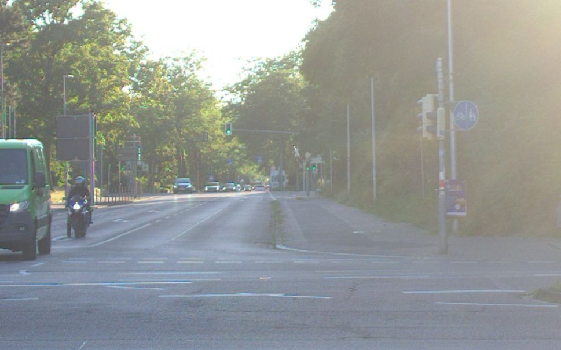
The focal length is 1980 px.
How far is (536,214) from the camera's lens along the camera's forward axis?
45.3 meters

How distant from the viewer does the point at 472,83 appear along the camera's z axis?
47.9 meters

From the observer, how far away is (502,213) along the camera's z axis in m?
47.1

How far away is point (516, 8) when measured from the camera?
51009 mm

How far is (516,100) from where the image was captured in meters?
46.5

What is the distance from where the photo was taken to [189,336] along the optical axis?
18.7 m

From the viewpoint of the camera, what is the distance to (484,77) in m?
48.1

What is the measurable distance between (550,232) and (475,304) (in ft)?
74.2

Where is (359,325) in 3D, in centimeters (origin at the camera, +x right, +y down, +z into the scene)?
(78, 149, 1978)

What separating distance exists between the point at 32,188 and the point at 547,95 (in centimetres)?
1346

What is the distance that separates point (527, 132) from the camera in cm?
4684

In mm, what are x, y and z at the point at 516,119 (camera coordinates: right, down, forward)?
(5595, -1307, 47000)

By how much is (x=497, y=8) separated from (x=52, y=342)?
110 ft

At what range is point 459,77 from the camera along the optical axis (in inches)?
1896

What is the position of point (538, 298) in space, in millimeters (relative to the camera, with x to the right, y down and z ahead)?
(3003, 1433, 23066)

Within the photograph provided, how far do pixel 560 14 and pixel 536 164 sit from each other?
246 inches
